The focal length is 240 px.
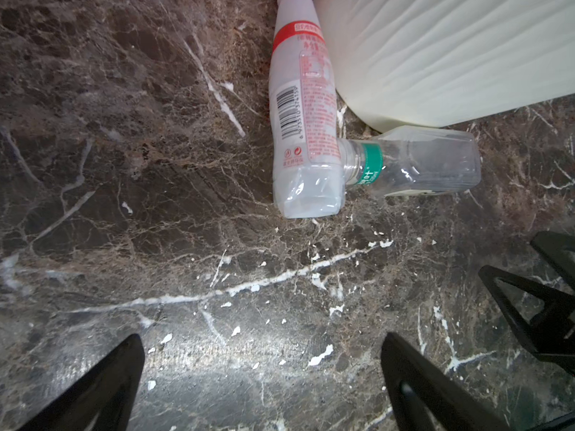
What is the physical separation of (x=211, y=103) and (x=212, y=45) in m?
0.05

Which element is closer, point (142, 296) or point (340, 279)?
point (142, 296)

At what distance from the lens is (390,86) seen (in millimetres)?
223

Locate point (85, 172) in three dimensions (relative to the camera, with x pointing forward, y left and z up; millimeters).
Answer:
(151, 138, 27)

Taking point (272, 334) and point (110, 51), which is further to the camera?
point (272, 334)

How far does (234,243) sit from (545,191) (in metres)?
0.59

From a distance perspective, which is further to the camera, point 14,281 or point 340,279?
point 340,279

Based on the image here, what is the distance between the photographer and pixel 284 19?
0.20m

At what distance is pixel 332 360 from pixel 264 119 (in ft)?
0.75

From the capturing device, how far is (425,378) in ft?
0.26

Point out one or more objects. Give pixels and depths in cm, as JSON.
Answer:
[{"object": "barcode", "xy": [289, 111], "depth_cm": 17.9}]

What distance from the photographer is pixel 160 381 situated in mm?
172

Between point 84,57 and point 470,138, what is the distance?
339 mm

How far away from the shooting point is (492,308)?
39.3cm

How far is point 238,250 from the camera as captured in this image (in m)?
0.20

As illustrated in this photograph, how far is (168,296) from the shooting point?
0.576 ft

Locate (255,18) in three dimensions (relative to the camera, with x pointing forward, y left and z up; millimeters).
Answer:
(218, 30, 171)

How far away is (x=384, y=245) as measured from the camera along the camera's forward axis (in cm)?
28.8
